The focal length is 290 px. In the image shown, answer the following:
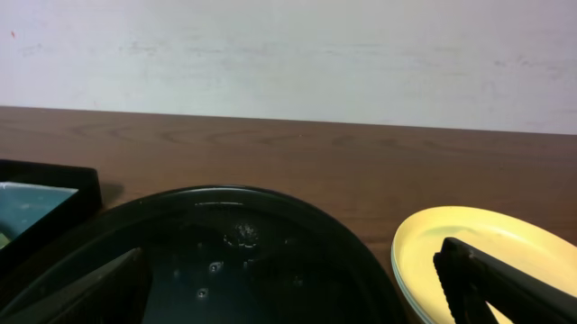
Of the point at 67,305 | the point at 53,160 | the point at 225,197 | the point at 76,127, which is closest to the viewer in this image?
the point at 67,305

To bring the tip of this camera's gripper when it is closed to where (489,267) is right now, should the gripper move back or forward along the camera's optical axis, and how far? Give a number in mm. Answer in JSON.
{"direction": "back", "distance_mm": 22}

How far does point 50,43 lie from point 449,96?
822 millimetres

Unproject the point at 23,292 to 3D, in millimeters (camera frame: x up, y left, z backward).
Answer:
(-119, 235, -260)

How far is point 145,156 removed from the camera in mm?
491

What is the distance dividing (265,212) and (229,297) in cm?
11.3

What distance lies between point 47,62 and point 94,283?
766mm

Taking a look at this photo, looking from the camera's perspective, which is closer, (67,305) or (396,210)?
(67,305)

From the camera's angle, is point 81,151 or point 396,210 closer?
point 396,210

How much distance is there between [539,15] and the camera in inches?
19.51

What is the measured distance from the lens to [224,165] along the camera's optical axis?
465 millimetres

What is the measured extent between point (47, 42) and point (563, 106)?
1.042 meters

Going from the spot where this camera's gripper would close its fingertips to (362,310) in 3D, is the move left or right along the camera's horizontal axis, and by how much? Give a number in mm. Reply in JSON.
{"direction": "right", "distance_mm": 66}

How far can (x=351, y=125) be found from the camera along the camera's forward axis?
1.959 ft

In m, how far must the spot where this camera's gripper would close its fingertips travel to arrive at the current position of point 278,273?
0.206

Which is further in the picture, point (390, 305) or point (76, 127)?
point (76, 127)

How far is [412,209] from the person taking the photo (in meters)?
0.374

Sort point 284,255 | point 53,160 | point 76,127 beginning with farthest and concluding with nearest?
point 76,127
point 53,160
point 284,255

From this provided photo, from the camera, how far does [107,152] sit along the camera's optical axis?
1.641 ft

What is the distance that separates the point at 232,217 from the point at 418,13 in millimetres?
464

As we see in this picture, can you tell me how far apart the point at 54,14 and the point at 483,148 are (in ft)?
2.810

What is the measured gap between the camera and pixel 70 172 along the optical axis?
373 mm

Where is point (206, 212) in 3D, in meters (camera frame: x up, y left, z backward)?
(-0.063, 0.097, -0.356)

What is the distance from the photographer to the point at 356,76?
561 millimetres

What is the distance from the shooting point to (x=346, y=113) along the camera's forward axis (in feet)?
1.970

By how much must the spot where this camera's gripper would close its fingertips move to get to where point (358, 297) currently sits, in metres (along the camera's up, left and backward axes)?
(-0.086, -0.064, -0.161)

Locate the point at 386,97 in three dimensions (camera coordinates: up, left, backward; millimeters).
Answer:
(125, -198, -577)
